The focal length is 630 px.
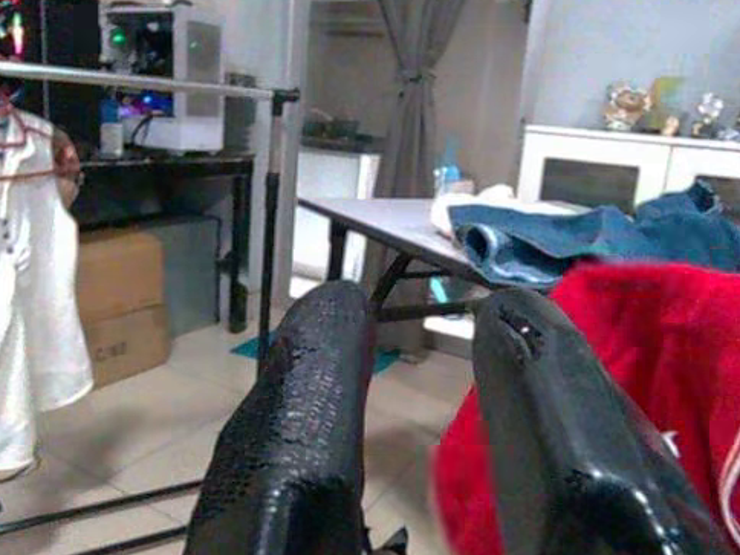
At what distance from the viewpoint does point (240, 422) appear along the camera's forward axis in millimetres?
65

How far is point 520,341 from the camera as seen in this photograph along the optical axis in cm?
7.7

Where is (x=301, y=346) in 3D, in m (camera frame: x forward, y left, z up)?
(0.075, 0.008, -0.008)

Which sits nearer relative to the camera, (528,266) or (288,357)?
(288,357)

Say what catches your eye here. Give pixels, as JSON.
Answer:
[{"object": "rail", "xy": [78, 74]}]

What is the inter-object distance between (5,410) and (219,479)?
1170mm

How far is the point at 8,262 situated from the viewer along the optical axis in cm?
102.1

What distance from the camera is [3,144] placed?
0.988m

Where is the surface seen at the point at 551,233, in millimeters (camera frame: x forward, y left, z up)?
(745, -217, 53)

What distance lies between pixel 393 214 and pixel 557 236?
35.1 cm

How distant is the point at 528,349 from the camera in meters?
0.076

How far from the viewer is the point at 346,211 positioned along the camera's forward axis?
1002mm

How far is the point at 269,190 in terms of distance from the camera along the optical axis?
3.935ft

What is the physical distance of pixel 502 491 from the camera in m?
0.075

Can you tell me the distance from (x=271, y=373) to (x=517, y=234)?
685 mm

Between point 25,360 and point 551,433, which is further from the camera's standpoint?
point 25,360

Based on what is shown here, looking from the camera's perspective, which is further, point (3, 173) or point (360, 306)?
point (3, 173)

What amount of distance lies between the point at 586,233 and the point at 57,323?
0.928 m
